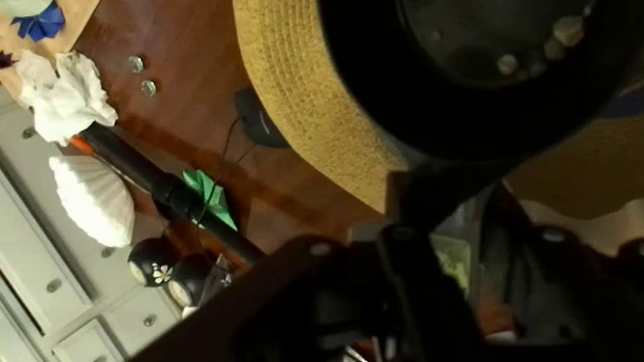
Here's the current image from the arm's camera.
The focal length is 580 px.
The z-distance from the camera to point column 212, row 218 is 63.4 cm.
When point column 538, row 285 and point column 24, row 277 are compared by camera distance, the farther is point column 24, row 277.
In the real scene, point column 26, row 221 and point column 212, row 218 are separated by 126.2 cm, point to point.
